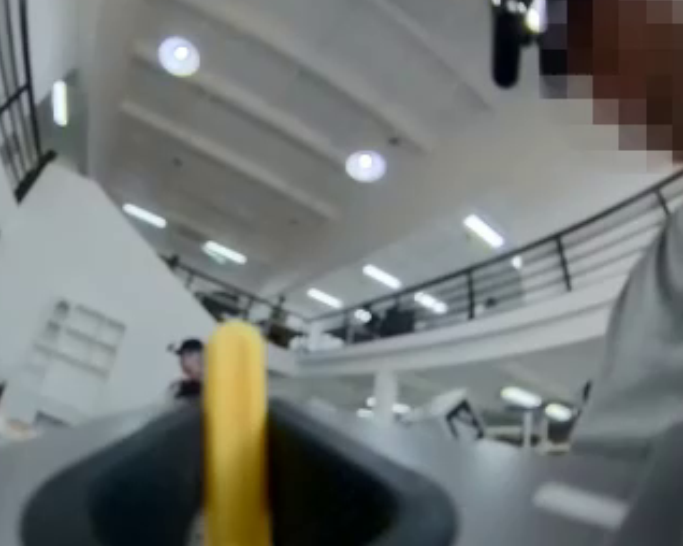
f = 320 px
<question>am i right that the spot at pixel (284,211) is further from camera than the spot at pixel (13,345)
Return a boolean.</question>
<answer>True</answer>
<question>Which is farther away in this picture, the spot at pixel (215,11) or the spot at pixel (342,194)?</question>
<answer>spot at pixel (342,194)</answer>
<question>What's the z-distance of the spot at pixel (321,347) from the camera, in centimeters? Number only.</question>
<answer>730</answer>
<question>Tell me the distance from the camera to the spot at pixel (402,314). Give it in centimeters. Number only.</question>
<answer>602</answer>
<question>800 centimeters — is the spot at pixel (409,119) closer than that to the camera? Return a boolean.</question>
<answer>True</answer>
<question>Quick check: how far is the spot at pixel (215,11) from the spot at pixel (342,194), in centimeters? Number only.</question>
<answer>474</answer>
